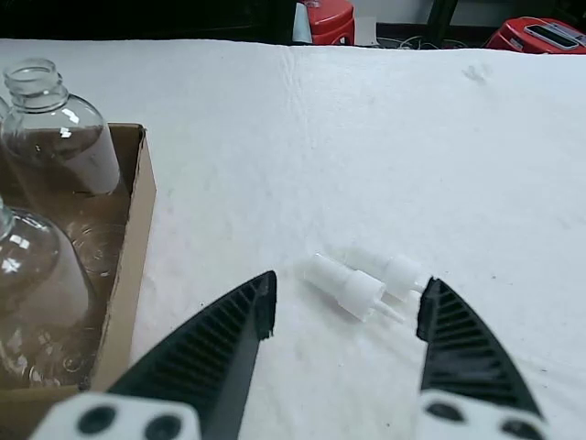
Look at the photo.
- closer to camera (the point at (15, 37) vs the cardboard box located at (135, 229)): the cardboard box located at (135, 229)
- closer to camera (the point at (328, 396) vs the point at (154, 84)): the point at (328, 396)
- closer to camera (the point at (191, 355) vs the point at (363, 112)): the point at (191, 355)
- closer to camera (the point at (123, 73) vs the point at (358, 245)): the point at (358, 245)
- real distance the point at (328, 396) to the cardboard box located at (135, 229): 12.4 centimeters
- point-to-point distance the point at (154, 84)–the point at (15, 37): 21.9 centimeters
- Euclidean the point at (191, 355)–the point at (358, 245): 17.4 centimeters
